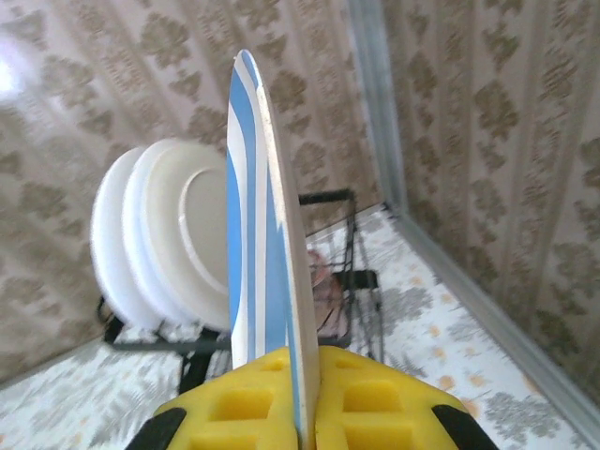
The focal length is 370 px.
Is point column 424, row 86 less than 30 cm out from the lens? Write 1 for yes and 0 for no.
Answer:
0
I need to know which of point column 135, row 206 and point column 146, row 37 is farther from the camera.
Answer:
point column 146, row 37
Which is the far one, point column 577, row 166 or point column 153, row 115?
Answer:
point column 153, row 115
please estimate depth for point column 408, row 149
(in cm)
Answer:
roughly 66.1 cm
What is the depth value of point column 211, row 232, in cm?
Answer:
roughly 35.2 cm
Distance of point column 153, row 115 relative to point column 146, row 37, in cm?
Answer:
roughly 10.8 cm
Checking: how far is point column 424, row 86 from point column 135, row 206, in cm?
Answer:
roughly 42.1 cm
